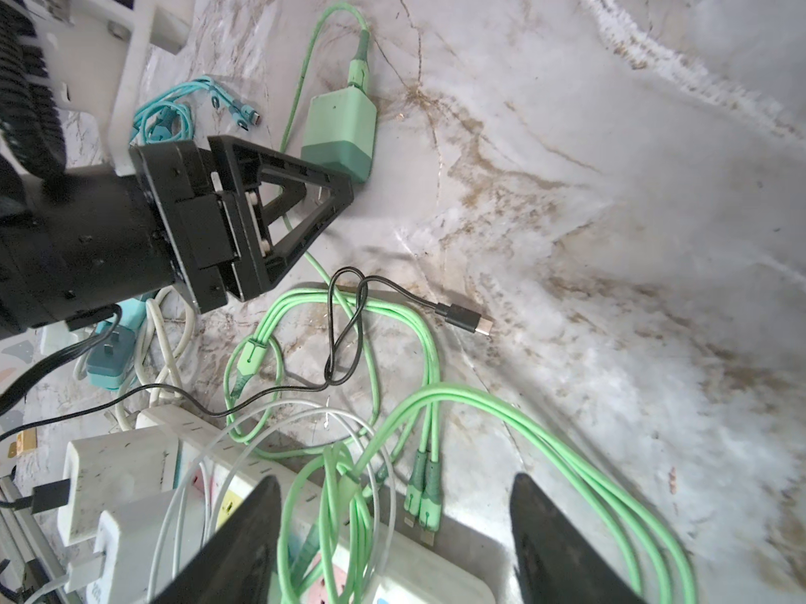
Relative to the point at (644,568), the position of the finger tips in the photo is higher.
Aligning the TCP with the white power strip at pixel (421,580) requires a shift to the right.
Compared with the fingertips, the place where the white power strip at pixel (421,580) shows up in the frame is lower.
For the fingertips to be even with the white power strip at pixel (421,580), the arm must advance 2.3 cm.
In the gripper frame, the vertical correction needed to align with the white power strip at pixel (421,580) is 8.9 cm down.
